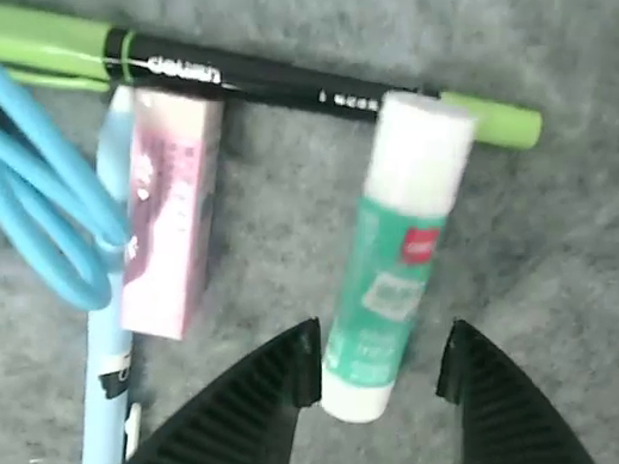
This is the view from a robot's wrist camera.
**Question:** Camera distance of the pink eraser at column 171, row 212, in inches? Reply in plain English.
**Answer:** The depth of the pink eraser at column 171, row 212 is 5.4in.

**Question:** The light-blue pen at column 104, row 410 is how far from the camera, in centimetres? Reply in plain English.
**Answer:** The distance from the camera to the light-blue pen at column 104, row 410 is 16.6cm.

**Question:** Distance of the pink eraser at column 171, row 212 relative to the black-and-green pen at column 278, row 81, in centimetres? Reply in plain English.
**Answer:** Going straight from the black-and-green pen at column 278, row 81 to the pink eraser at column 171, row 212 covers 4.3cm.

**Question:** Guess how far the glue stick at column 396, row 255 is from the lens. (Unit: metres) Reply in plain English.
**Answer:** The camera sees the glue stick at column 396, row 255 at a depth of 0.125m.

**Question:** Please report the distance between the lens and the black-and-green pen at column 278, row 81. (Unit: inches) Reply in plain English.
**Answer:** The distance from the camera to the black-and-green pen at column 278, row 81 is 5.2in.

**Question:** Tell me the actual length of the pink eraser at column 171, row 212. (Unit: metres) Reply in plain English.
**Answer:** The actual length of the pink eraser at column 171, row 212 is close to 0.065m.

